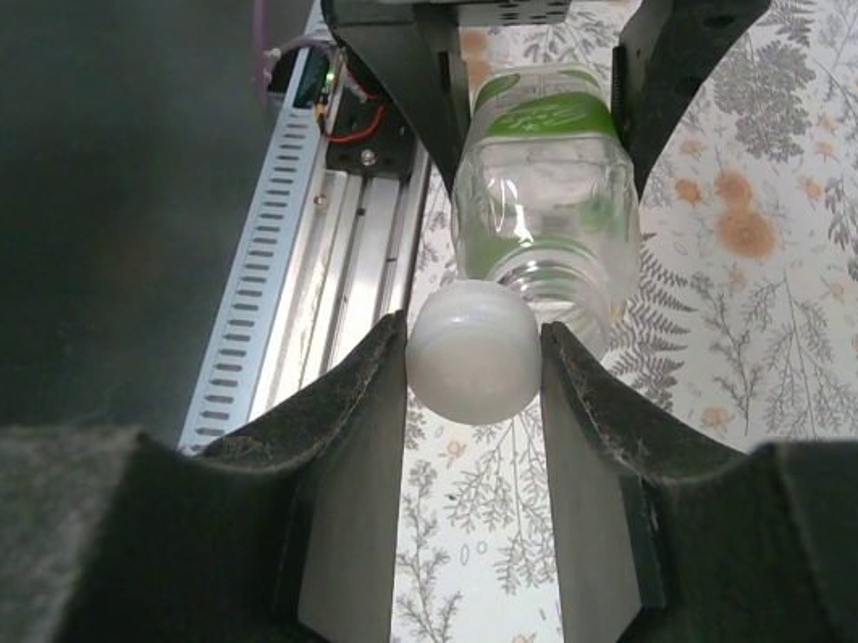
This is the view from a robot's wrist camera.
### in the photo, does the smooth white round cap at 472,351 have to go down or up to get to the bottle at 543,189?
Up.

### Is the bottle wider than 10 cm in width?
Nope.

